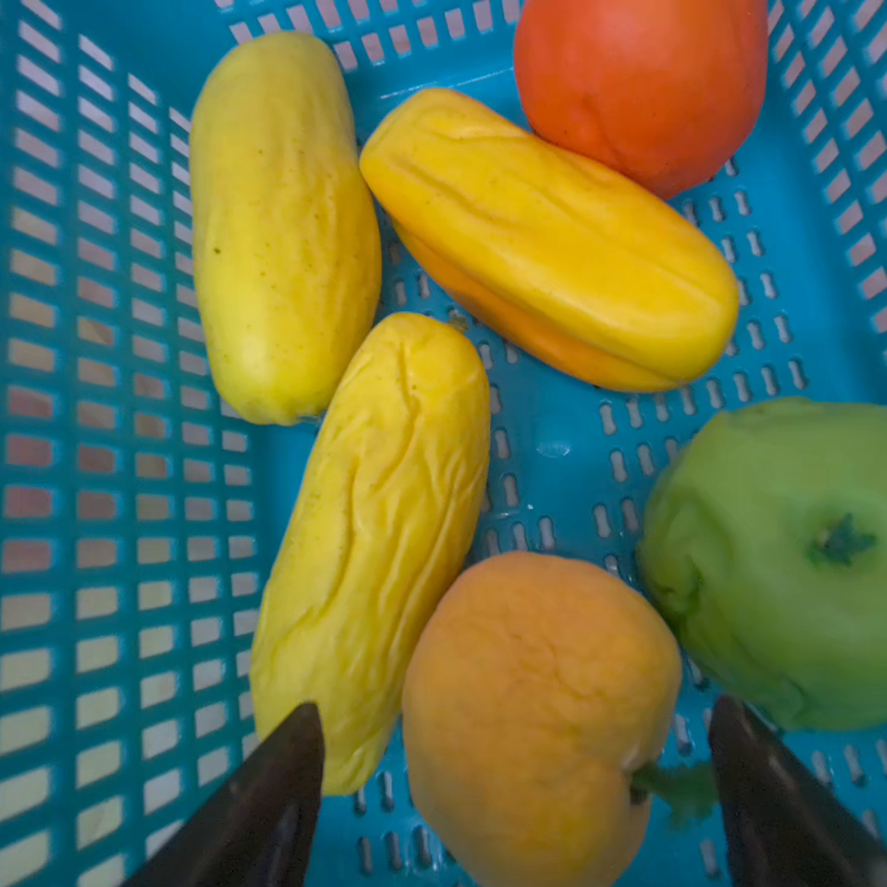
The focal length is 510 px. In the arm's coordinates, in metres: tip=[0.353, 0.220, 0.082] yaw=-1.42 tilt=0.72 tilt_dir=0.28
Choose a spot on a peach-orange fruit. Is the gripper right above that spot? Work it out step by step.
Peach-orange fruit: at (537, 715)
Where the gripper would land: (513, 736)
Gap right in the image ≈ 0.005 m
Gap up in the image ≈ 0.005 m
Image right, in the arm's axes = (cos(yaw), sin(yaw)) = (cos(-1.42), sin(-1.42)) = (0.150, -0.989)
Image up, in the arm's axes = (-sin(yaw), cos(yaw)) = (0.989, 0.150)
Move = gap right × image right + gap up × image up = 0.005 × (0.150, -0.989) + 0.005 × (0.989, 0.150) = (0.006, -0.004) m
Target = tip + move = (0.353, 0.220) + (0.006, -0.004) = (0.359, 0.216) m
Length of the move = √(0.006² + (-0.004)²) = 0.007 m
Lined up (within 0.02 m)? 0.007 < 0.02, so yes
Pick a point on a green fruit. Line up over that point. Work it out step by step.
Green fruit: at (824, 554)
Where the gripper would land: (513, 736)
Gap right in the image ≈ 0.056 m
Gap up in the image ≈ 0.031 m
Image right, in the arm's axes = (cos(yaw), sin(yaw)) = (cos(-1.42), sin(-1.42)) = (0.150, -0.989)
Image up, in the arm's axes = (-sin(yaw), cos(yaw)) = (0.989, 0.150)
Move = gap right × image right + gap up × image up = 0.056 × (0.150, -0.989) + 0.031 × (0.989, 0.150) = (0.039, -0.051) m
Target = tip + move = (0.353, 0.220) + (0.039, -0.051) = (0.392, 0.169) m
Length of the move = √(0.039² + (-0.051)²) = 0.064 m
Lined up already (within 0.02 m)? 0.064 ≥ 0.02, so no
